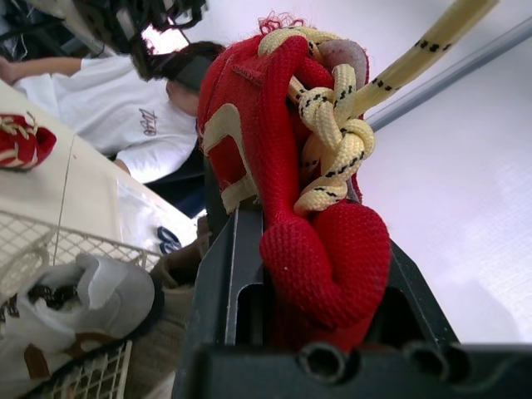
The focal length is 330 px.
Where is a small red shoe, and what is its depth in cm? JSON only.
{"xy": [27, 145], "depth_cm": 43.4}
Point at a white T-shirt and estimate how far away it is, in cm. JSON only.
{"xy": [125, 114], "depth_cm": 95.9}
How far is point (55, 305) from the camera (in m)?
0.236
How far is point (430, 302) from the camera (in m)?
0.063
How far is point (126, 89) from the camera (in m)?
1.000
